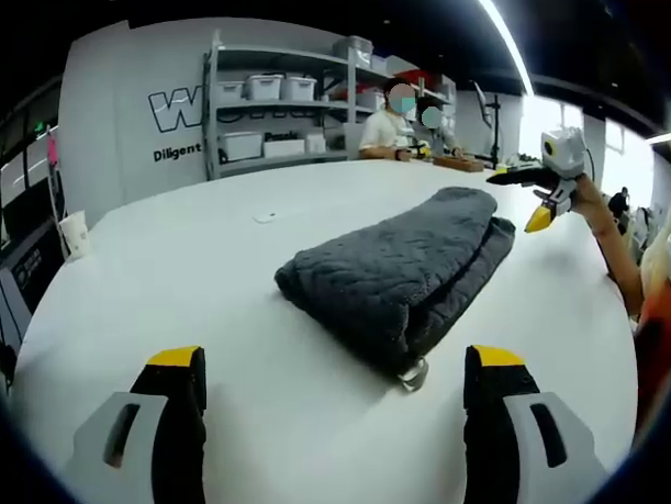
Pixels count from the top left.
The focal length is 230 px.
1. More than 10 inches between the camera and the point at column 443, row 200?
A) No
B) Yes
B
2. When you look at this picture and think about how far things are from the camera, which would you say is nearer, the point at column 509, row 315 or the point at column 147, row 144?
A) the point at column 509, row 315
B) the point at column 147, row 144
A
3. Can you see whether the point at column 192, row 299 or the point at column 335, row 438 is farther from the camera?
A) the point at column 335, row 438
B) the point at column 192, row 299
B
4. Of the two, the point at column 161, row 322 and the point at column 203, row 157, which is closest to the camera?
A) the point at column 161, row 322
B) the point at column 203, row 157
A
